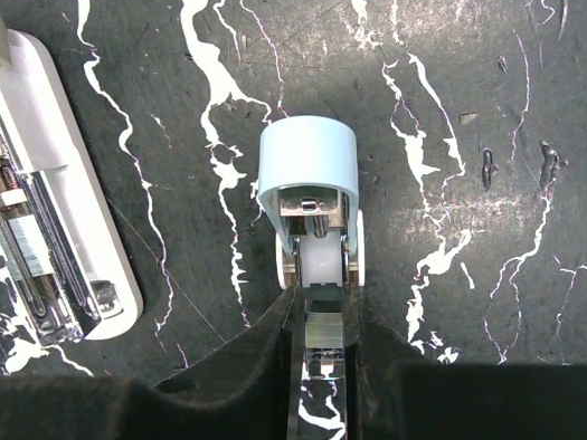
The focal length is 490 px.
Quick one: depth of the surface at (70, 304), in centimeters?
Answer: It's roughly 15.7 centimeters from the lens.
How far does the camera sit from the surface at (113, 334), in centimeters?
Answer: About 18.1 centimeters from the camera.
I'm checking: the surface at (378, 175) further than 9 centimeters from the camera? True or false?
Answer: True.
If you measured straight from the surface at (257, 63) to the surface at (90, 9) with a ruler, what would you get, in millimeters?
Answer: Roughly 55 millimeters in a straight line.
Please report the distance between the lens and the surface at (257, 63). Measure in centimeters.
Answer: Depth: 16.2 centimeters.
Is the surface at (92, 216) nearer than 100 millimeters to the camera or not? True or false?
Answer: False.
